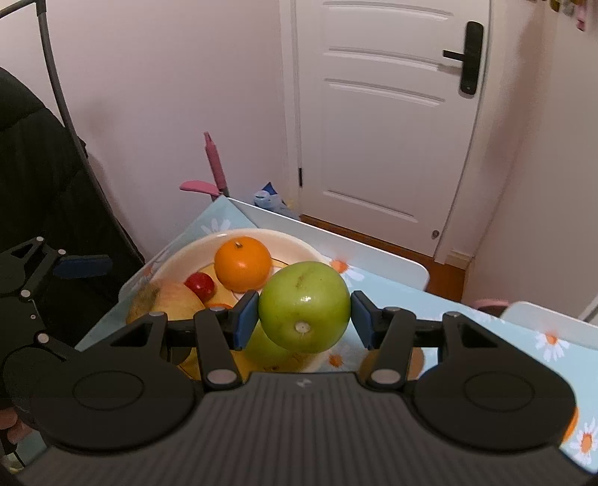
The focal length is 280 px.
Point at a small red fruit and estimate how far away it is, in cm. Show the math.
Pixel: (200, 285)
Edges: (191, 274), (212, 297)
Span in the image = sqrt((212 - 191)^2 + (297 - 274)^2) = 31 px
Physical span ≈ 3.2 cm
Distance = focal length * physical span / span in the image = 280 * 3.2 / 31 = 28.9 cm
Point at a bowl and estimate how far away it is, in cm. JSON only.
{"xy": [299, 243], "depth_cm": 30.2}
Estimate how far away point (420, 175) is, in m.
1.090
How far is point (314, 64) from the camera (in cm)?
101.8
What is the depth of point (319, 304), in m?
0.120
